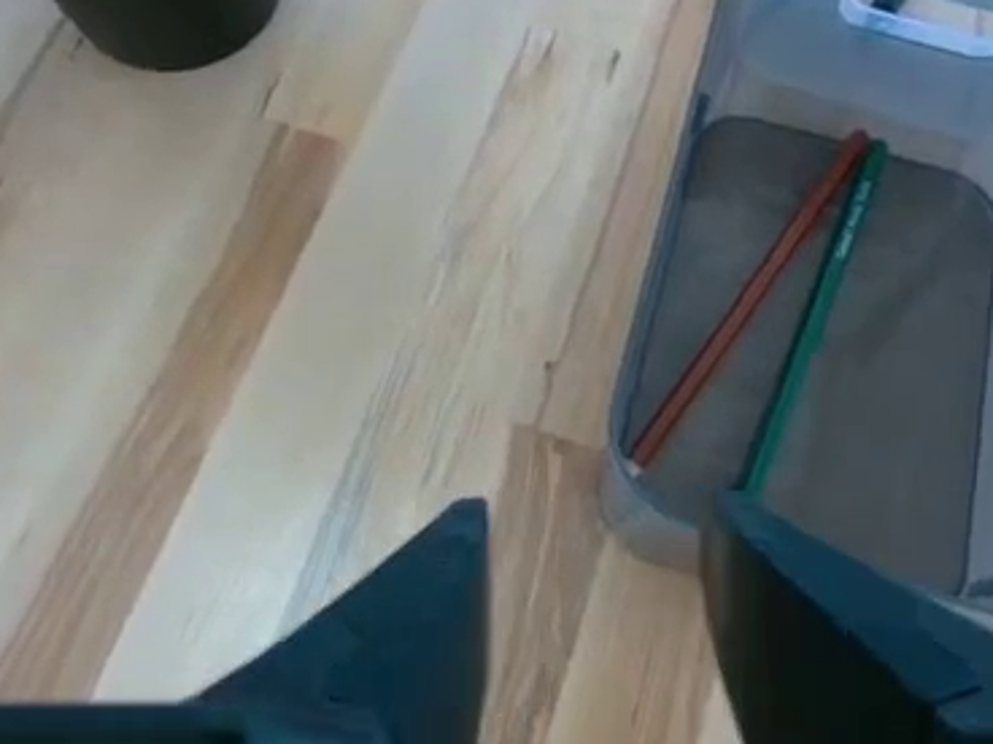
<question>As seen from the wrist camera, should the thin stick at <810, 330> be pushed left or right so that it lines up with the gripper?</question>
<answer>left</answer>
<question>Does a 10 centimetres forward stroke of the gripper carry the fingertips past the reddish-brown pencil at <746, 305>?</question>
<answer>no</answer>
<question>is the reddish-brown pencil at <746, 305> to the right of the robot's gripper?</question>
<answer>yes</answer>
